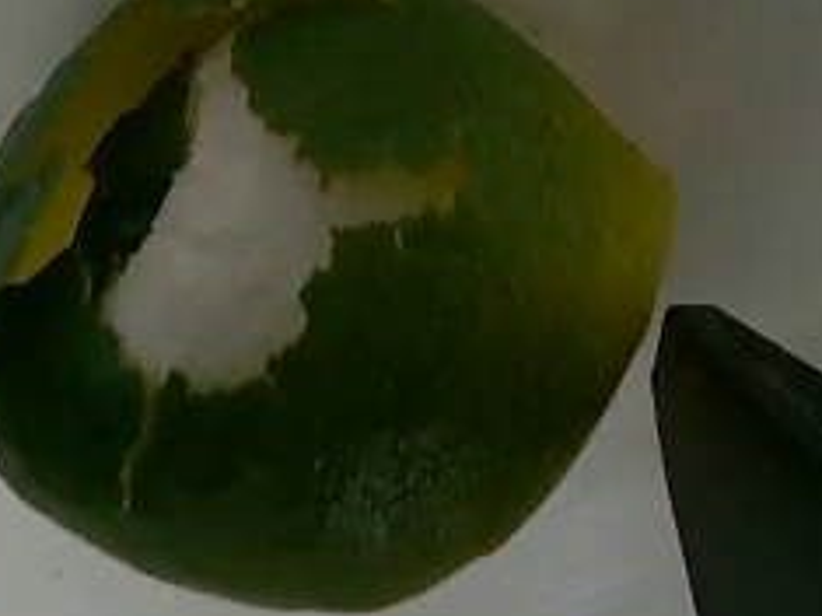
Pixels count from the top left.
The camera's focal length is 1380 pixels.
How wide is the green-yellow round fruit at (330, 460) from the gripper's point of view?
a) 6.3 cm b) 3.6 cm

a

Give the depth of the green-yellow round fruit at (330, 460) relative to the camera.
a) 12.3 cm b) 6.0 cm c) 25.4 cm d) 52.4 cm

a

